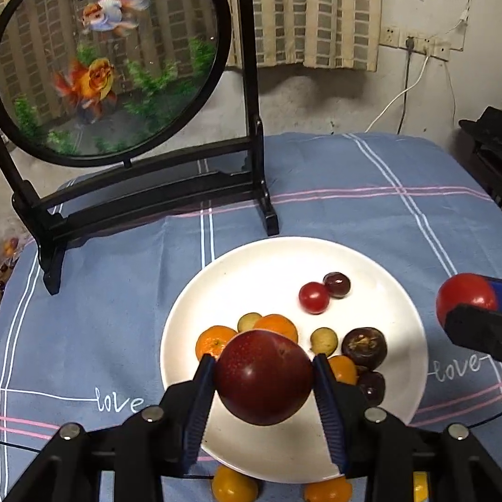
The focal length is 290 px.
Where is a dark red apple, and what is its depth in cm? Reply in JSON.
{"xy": [264, 377], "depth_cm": 10.3}
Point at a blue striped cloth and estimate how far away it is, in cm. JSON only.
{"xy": [77, 354], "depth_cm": 28.1}
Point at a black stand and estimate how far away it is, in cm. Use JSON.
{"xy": [54, 231], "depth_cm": 35.1}
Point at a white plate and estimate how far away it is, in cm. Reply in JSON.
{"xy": [261, 276], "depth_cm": 32.3}
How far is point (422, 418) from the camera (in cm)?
22.8
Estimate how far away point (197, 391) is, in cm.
9.1
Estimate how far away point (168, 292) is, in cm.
32.5
